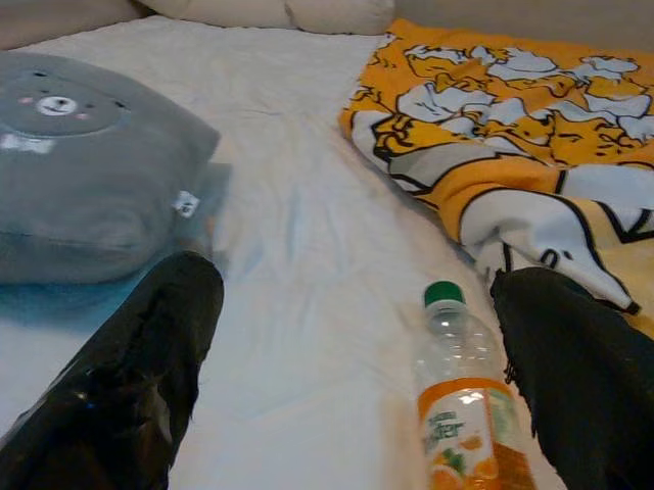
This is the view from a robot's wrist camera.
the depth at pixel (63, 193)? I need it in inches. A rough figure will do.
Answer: 10 inches
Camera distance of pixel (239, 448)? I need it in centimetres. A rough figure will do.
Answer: 25 centimetres
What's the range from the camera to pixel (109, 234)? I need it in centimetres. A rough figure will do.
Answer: 24 centimetres
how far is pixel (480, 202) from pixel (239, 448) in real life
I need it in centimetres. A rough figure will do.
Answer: 25 centimetres
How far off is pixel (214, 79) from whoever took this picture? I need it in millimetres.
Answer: 760 millimetres
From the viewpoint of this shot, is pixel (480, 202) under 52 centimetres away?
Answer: Yes
